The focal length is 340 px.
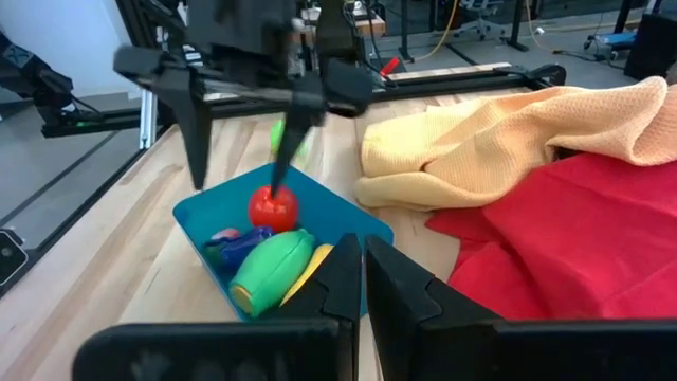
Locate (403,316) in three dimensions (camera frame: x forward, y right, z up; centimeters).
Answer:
(6.6, 1.3, -2.4)

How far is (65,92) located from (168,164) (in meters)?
0.362

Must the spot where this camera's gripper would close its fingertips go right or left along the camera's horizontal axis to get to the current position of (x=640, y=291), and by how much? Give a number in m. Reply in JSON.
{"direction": "right", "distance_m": 0.153}

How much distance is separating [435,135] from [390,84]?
0.281m

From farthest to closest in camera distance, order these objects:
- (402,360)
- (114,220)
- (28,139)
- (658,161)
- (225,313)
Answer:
(28,139) → (114,220) → (225,313) → (658,161) → (402,360)

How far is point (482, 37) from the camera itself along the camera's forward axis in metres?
4.532

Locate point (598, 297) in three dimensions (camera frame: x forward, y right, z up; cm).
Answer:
(18.7, 14.4, -5.9)

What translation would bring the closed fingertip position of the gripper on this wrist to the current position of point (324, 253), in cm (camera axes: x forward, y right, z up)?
(19.4, -2.0, -3.7)

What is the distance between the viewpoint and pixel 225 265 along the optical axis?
32.2 centimetres

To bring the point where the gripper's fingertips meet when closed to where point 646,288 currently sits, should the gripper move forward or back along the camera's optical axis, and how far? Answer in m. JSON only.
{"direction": "forward", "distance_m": 0.074}

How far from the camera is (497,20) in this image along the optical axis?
4447 mm

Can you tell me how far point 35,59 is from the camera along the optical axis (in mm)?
659

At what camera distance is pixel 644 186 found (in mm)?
228

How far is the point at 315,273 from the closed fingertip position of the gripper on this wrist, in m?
0.035

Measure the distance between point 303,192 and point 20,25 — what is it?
14.726ft

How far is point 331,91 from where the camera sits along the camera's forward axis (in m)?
0.247

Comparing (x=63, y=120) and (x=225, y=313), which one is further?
(x=63, y=120)

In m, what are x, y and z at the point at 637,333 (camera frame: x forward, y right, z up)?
(0.035, 0.031, -0.015)

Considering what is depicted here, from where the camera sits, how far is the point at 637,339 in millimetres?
34

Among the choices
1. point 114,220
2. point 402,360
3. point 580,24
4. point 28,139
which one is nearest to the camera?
point 402,360

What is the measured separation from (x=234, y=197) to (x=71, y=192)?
256.5 centimetres

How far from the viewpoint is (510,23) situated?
14.637 feet

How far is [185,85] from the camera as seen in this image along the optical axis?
0.239m

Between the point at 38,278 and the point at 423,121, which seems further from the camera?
the point at 423,121

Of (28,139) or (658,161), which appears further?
(28,139)

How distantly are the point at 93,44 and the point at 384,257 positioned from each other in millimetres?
4364

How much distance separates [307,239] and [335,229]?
3.1 cm
